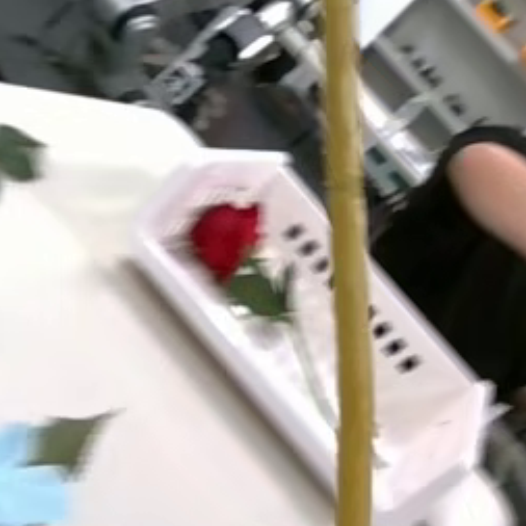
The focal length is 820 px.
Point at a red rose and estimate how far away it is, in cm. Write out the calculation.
Location: (223, 242)
Edges: (201, 261), (255, 206)
Apparent span = √((255 − 201)² + (261 − 206)²) = 77 px
Real span ≈ 7.8 cm
Distance from the camera = focal length × real span ÷ apparent span = 820 × 7.8 ÷ 77 = 83.1 cm
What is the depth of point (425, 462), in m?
0.785
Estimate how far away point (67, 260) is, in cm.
66.6
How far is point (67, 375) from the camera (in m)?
0.559
